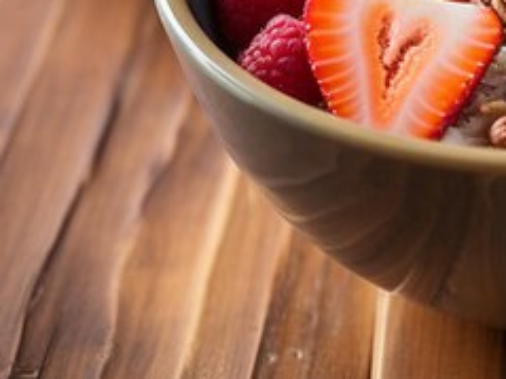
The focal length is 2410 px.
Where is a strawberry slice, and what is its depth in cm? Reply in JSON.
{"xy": [396, 51], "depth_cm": 43.1}
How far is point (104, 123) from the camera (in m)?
0.503
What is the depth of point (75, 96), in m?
0.511
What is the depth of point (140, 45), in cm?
52.9
